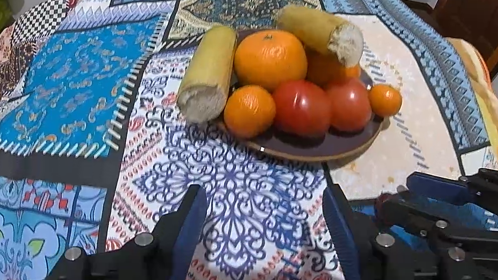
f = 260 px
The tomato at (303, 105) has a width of 0.041m.
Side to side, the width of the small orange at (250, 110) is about 0.038m.
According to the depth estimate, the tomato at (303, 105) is 0.182m from the camera.
